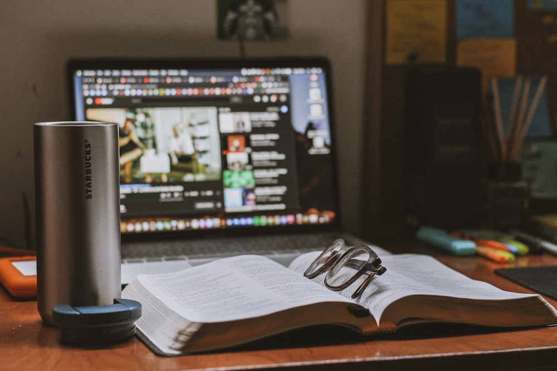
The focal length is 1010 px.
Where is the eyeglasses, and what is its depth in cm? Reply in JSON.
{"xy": [346, 266], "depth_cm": 91.9}
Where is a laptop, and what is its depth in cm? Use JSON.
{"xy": [216, 155], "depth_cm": 116.5}
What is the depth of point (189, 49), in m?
1.231
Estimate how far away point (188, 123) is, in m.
1.157
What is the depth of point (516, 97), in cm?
130.7
